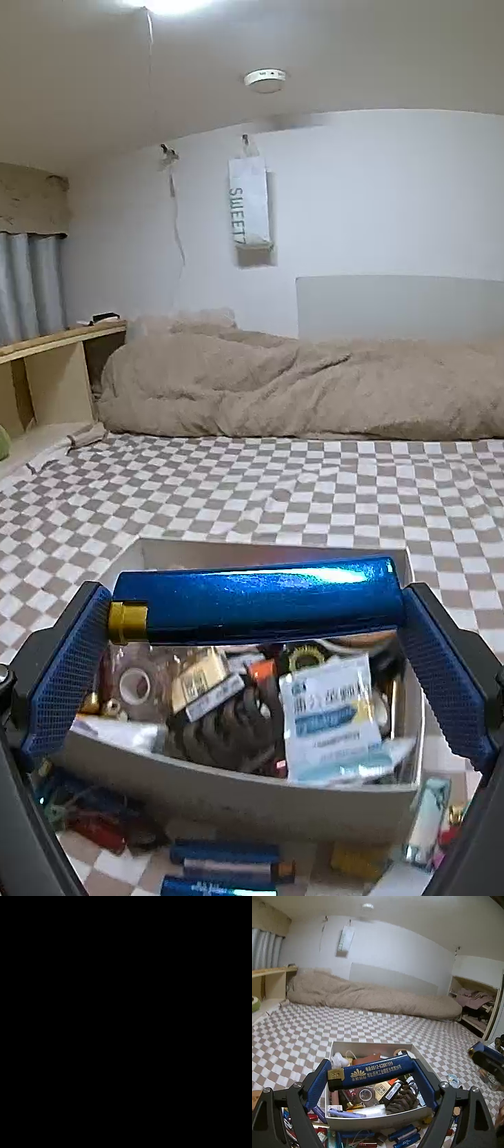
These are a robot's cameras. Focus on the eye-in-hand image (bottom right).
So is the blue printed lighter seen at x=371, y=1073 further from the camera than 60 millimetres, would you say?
yep
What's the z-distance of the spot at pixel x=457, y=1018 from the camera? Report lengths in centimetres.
about 126.1 centimetres
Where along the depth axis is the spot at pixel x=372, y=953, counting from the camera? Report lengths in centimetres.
about 112.7 centimetres
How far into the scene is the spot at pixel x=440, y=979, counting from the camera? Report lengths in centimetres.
about 142.7 centimetres
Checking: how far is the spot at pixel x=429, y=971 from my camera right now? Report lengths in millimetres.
about 1347 millimetres
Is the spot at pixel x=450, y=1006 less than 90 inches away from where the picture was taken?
yep
